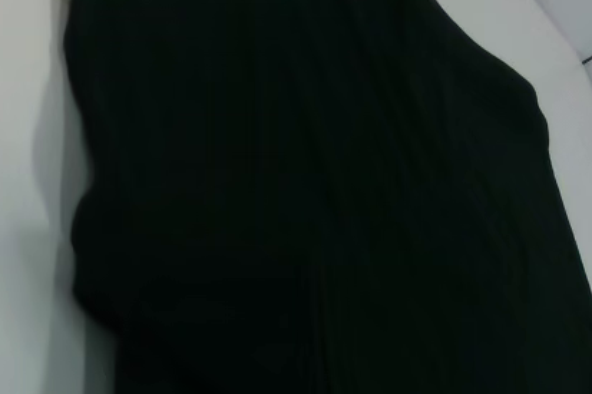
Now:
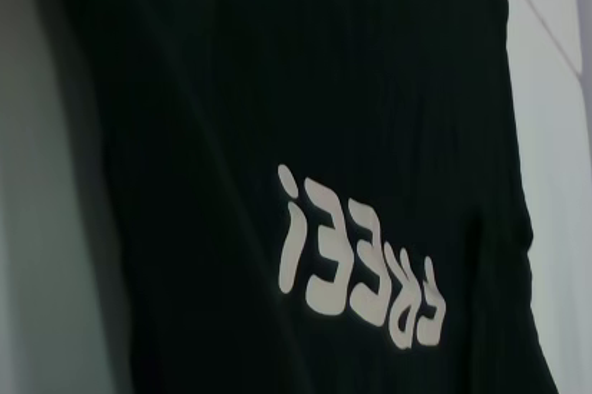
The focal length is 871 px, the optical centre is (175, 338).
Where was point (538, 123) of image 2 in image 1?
out of view
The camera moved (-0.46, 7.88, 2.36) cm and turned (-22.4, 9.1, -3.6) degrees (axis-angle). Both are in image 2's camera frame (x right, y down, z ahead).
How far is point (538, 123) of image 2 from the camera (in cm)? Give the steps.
Same point in image 1: out of view, so can't triangulate
Estimated depth ≈ 70.1 cm
